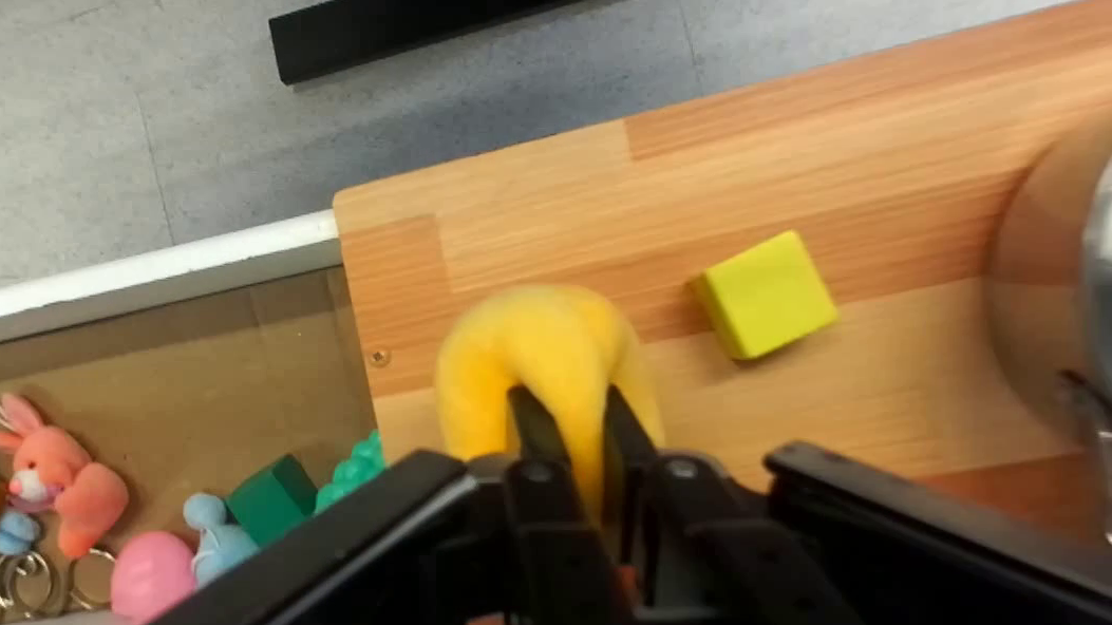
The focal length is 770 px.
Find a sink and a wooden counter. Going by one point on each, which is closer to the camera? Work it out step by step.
Sink: at (181, 355), depth ≈ 38.8 cm
Wooden counter: at (834, 173), depth ≈ 25.1 cm
Comparison: 25.1 < 38.8
Closer: wooden counter
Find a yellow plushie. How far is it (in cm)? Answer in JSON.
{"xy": [506, 355], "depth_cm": 17.2}
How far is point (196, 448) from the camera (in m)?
0.40
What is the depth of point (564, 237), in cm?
26.6
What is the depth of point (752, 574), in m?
0.09
